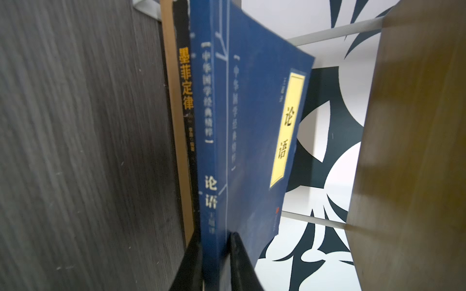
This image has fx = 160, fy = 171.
Prompt: For someone opposite the camera, to bring the yellow label near (287, 130) closer to the black book near (185, 88), should I say move it to your left or right? Format: JSON
Response: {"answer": "right"}

Prompt: If someone named the wrong side of the black book near (185, 88) for the yellow label near (287, 130) from the camera's view, which side would a correction say: left or right? Format: JSON
Response: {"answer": "right"}

